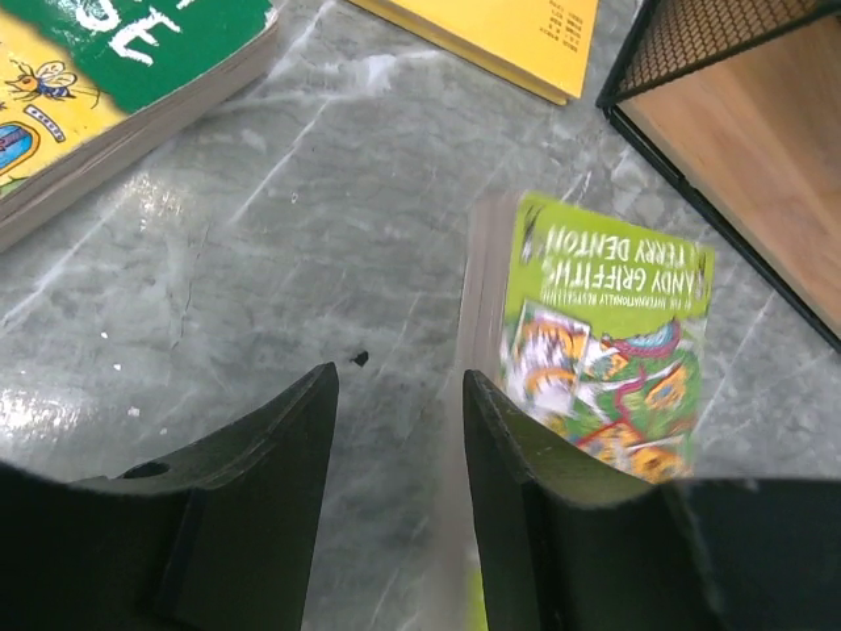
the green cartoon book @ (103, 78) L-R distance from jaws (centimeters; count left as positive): 7.5
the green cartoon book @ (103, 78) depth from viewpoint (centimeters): 13.0
